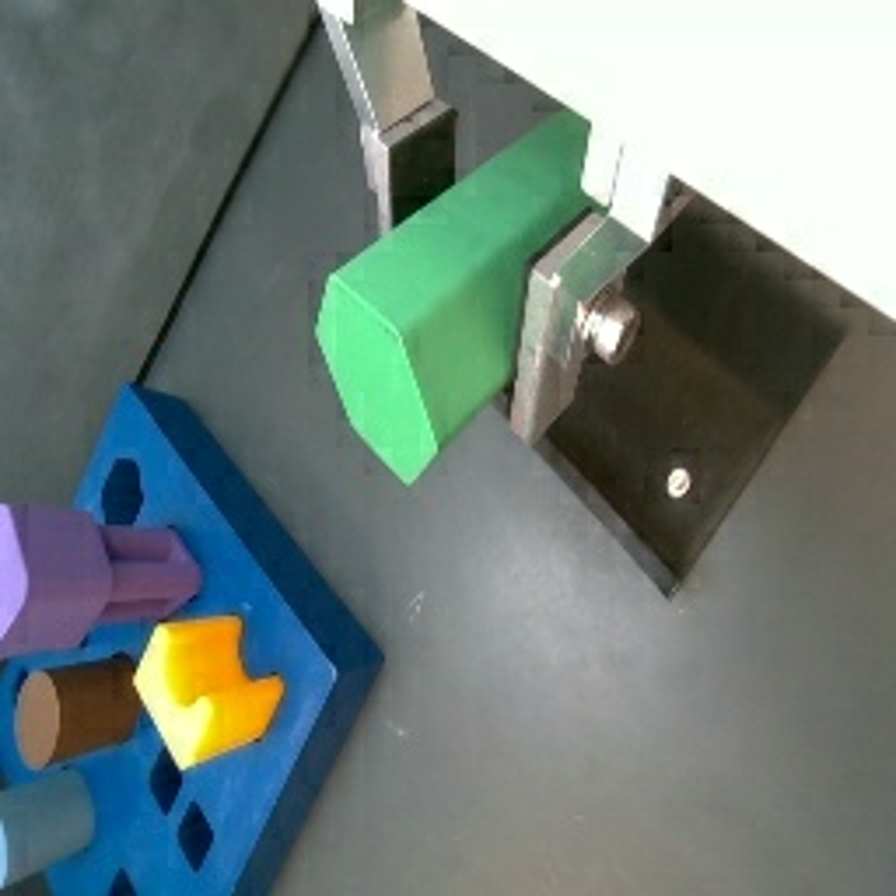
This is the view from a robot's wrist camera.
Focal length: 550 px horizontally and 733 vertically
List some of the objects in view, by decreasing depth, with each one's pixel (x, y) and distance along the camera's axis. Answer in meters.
1. light blue cylinder: [47, 820], 0.326 m
2. brown cylinder: [78, 708], 0.307 m
3. blue peg board: [229, 824], 0.303 m
4. yellow block: [190, 680], 0.275 m
5. purple block: [64, 572], 0.253 m

